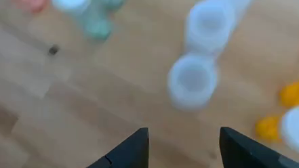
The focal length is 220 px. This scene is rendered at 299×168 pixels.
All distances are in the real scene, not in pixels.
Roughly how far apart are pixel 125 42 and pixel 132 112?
157 millimetres

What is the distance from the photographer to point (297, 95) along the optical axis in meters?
0.16

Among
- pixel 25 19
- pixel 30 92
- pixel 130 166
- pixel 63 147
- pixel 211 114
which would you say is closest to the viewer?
pixel 130 166

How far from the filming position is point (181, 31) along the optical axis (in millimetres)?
213

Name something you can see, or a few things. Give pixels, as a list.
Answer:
- clear bottles [193, 79]

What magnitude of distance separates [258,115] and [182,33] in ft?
0.34

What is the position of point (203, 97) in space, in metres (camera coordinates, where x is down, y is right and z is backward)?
(0.009, 0.036, -0.142)

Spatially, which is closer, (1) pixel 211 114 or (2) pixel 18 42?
(1) pixel 211 114

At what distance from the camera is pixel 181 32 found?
21.3 centimetres

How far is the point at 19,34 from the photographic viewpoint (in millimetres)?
406

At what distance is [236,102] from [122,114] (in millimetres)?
201

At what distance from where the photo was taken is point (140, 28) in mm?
219

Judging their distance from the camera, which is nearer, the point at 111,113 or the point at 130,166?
the point at 130,166

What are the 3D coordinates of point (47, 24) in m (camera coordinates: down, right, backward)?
(-0.059, -0.102, -0.233)

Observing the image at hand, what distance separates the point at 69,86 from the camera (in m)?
0.37

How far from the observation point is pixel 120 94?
1.175ft

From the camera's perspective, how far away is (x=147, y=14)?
0.22 metres

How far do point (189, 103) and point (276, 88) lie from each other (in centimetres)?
9.6
